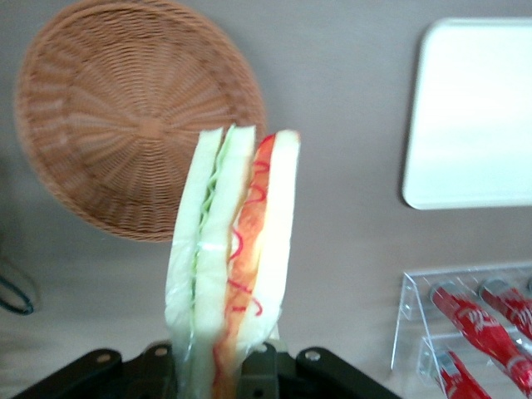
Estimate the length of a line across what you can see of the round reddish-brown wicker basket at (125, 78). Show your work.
Physical size: about 28.3 cm
Edge pixels: (53, 193), (208, 21)
Size in the image = sqrt((208 - 53)^2 + (193 - 21)^2) = 232 px
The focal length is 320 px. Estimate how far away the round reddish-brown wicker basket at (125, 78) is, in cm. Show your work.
Distance = focal length * physical size / size in the image = 320 * 28.3 / 232 = 39.0 cm
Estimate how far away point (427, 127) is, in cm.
46.6
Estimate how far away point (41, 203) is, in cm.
46.1
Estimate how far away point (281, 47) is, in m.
0.417
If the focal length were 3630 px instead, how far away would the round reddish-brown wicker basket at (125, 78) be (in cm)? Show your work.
Distance = focal length * physical size / size in the image = 3630 * 28.3 / 232 = 442.8 cm
